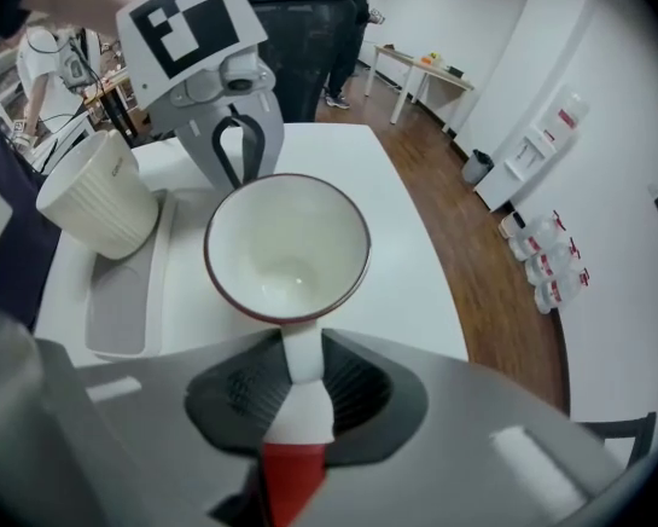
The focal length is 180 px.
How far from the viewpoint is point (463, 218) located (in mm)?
1305

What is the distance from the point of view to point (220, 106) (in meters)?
0.10

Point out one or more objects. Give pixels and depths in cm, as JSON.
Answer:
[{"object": "bowl", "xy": [287, 250], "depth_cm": 12.5}]

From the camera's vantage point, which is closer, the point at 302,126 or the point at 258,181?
the point at 258,181

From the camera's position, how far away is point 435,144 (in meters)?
1.72

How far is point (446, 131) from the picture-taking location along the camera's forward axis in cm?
191.9

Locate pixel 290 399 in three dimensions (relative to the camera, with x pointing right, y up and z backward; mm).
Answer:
(-29, -111, -130)

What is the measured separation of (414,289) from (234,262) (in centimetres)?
17.0

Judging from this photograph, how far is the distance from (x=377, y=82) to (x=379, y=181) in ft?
12.98

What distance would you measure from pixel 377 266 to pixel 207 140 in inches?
7.76

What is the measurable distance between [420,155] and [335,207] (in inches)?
78.63

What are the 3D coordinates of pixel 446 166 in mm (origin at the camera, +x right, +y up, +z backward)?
(1229, 961, -1564)

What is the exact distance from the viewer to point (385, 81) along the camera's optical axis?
2.42 meters

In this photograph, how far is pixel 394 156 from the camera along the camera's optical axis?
4.762 ft

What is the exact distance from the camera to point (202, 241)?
0.17 meters

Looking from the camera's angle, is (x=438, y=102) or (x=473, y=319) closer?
(x=473, y=319)

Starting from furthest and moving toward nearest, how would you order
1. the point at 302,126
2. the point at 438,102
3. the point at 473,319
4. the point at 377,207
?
1. the point at 438,102
2. the point at 473,319
3. the point at 302,126
4. the point at 377,207

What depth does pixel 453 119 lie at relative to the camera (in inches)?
69.11
